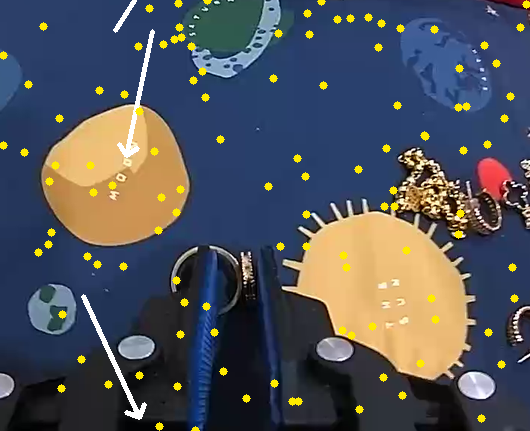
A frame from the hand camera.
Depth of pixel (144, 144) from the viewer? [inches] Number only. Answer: 5.6
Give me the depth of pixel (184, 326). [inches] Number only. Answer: 3.6
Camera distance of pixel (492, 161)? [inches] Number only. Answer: 6.9
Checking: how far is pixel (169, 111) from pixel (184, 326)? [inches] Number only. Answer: 3.3
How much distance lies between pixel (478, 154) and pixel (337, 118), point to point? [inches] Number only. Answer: 2.5
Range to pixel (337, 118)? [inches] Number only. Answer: 6.5
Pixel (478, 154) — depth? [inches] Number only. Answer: 6.9
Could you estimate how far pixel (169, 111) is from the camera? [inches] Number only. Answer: 5.9
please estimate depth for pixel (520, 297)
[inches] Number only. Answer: 5.8
